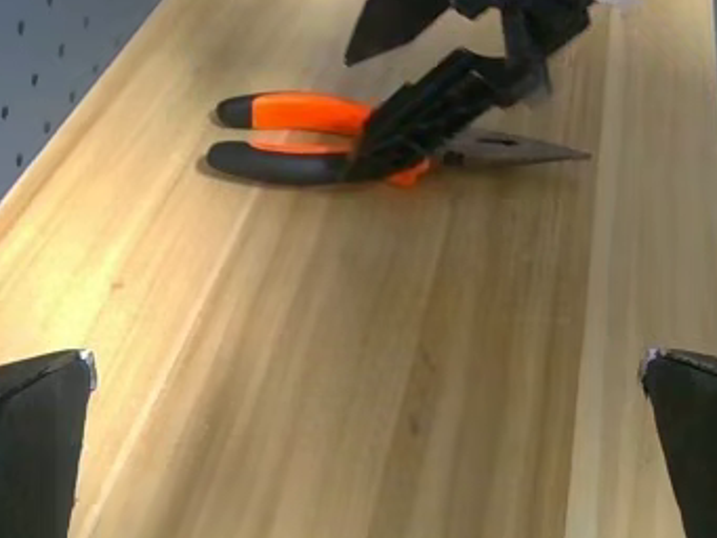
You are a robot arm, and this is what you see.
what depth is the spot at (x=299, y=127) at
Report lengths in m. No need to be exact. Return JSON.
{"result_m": 0.37}
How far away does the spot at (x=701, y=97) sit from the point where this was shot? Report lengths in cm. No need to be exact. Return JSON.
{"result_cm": 41}
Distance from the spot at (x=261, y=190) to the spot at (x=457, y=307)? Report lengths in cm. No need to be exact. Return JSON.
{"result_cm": 10}
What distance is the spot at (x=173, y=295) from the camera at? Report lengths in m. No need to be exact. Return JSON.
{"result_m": 0.30}
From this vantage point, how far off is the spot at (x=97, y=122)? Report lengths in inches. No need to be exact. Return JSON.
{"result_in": 14}
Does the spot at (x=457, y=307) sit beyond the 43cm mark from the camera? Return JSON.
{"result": false}
